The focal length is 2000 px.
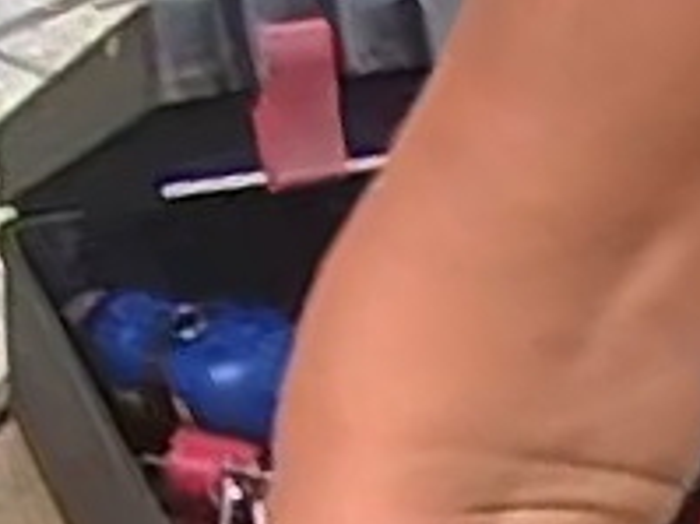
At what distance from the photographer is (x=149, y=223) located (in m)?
0.761

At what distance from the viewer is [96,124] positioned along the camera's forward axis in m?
0.587

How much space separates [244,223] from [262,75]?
22.2 centimetres

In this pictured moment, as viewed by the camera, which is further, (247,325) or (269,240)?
(269,240)

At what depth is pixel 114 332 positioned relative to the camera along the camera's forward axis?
0.717m

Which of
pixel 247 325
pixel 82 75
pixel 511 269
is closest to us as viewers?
pixel 511 269

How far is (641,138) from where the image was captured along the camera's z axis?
1.081 ft

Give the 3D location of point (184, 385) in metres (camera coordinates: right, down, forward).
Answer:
(-0.058, 0.043, 0.696)

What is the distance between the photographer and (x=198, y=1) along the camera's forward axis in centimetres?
54.7

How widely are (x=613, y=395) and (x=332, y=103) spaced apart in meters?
0.250

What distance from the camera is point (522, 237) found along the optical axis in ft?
1.075

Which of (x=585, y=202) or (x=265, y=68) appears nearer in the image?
(x=585, y=202)

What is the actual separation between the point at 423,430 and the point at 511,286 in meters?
0.028

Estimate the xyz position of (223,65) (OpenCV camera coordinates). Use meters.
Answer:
(-0.035, -0.055, 0.552)

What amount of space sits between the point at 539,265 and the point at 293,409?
0.046 metres

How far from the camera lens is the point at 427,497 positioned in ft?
1.043

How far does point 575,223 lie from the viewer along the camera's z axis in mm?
329

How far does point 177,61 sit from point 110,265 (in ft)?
0.728

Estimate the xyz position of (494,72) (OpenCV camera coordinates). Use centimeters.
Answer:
(2.3, -3.1, 33.0)

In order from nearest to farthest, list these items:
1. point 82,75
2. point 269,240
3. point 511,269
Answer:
point 511,269 → point 82,75 → point 269,240

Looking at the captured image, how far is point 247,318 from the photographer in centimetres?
70.1

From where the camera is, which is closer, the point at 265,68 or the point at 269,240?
the point at 265,68

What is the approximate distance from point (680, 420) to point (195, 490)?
14.30 inches
